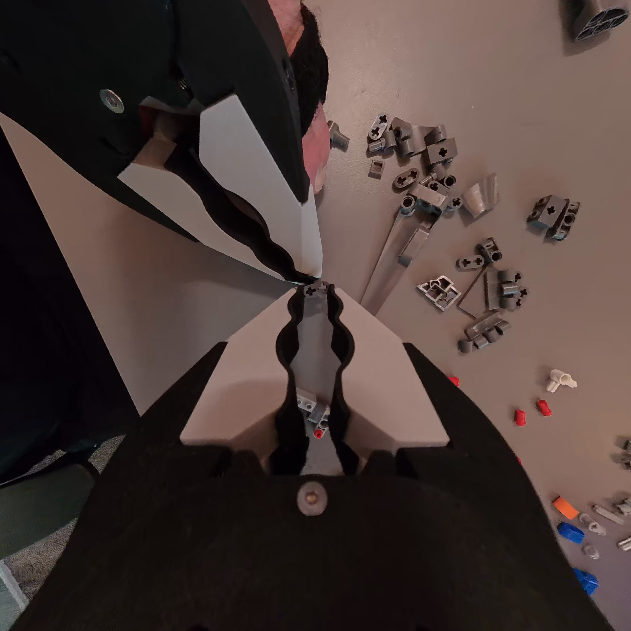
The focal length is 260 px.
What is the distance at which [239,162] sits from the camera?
0.090m

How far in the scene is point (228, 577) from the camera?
4.0cm

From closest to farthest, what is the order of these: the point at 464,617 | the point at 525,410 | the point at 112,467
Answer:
1. the point at 464,617
2. the point at 112,467
3. the point at 525,410

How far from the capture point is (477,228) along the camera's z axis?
0.165 metres

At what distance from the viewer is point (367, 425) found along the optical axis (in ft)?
0.219

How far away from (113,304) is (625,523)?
40.1cm

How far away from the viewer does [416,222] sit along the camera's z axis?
0.538ft

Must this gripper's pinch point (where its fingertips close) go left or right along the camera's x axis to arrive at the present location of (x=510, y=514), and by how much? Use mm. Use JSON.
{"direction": "right", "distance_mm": 37}

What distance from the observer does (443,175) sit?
154 mm

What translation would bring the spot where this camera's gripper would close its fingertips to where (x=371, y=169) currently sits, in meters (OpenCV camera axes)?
(0.033, -0.072, 0.005)

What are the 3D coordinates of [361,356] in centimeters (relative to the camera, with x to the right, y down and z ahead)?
(1.5, 1.4, 8.8)

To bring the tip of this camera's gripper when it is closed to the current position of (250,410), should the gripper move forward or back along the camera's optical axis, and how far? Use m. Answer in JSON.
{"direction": "back", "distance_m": 0.083}

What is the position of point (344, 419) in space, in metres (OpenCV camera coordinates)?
(0.008, 0.028, 0.071)

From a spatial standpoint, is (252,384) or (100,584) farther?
(252,384)

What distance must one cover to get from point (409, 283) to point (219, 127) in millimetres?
133

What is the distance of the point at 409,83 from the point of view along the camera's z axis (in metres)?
0.152

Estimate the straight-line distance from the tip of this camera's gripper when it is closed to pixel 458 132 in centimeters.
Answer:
12.5

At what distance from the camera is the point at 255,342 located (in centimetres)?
9.3

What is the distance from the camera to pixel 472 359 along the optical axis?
0.589 ft

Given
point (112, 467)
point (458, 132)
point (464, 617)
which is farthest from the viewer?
point (458, 132)

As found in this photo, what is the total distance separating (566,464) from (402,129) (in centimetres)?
25.4

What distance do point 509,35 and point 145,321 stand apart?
276 mm

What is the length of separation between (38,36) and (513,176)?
0.210 meters

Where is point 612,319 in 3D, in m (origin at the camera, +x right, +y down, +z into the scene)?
(0.194, 0.003, 0.173)

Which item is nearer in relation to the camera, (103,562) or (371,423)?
(103,562)

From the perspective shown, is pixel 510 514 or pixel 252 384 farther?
pixel 252 384

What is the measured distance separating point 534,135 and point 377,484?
20.9 cm
